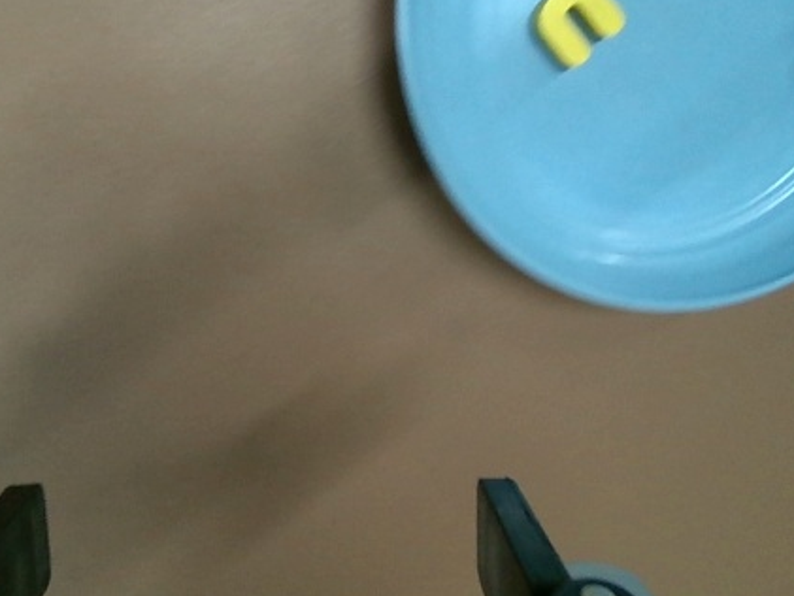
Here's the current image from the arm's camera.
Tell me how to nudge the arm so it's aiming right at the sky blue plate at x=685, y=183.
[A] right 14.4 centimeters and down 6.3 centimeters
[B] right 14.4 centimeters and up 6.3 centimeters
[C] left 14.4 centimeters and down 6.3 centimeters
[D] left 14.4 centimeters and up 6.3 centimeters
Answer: [B] right 14.4 centimeters and up 6.3 centimeters
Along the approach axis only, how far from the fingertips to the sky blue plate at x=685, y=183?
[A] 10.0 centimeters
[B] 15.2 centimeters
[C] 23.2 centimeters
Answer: [A] 10.0 centimeters
